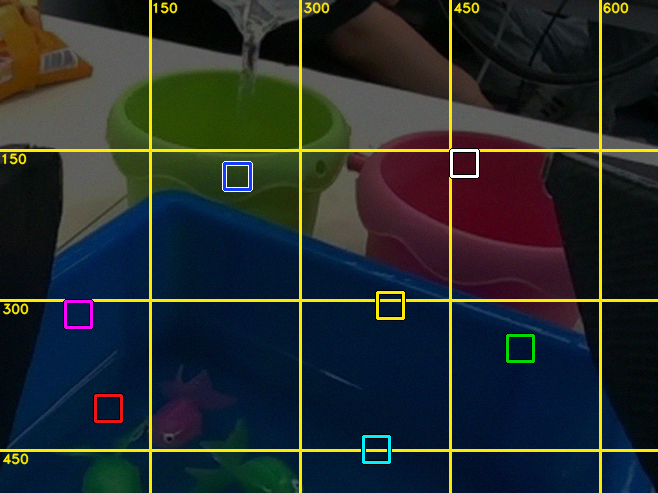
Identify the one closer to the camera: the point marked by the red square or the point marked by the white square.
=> When the point marked by the red square and the point marked by the white square are compared by distance to the camera, the closer is the point marked by the red square.
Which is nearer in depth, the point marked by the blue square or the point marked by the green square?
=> Comparing the point marked by the blue square and the point marked by the green square, the smaller distance from the camera belongs to the point marked by the green square.
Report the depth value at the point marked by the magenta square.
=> The camera's distance to the point marked by the magenta square comes out to 10.0 in.
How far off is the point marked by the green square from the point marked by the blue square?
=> Taking depth into account, the point marked by the blue square and the point marked by the green square are 5.2 in apart.
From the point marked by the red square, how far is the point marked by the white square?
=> Between the point marked by the red square and the point marked by the white square, the distance is 8.0 in.
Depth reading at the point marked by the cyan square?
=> The camera's distance to the point marked by the cyan square comes out to 11.3 in.
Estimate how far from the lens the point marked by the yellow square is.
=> Measured from the camera, the point marked by the yellow square is 10.6 in away.
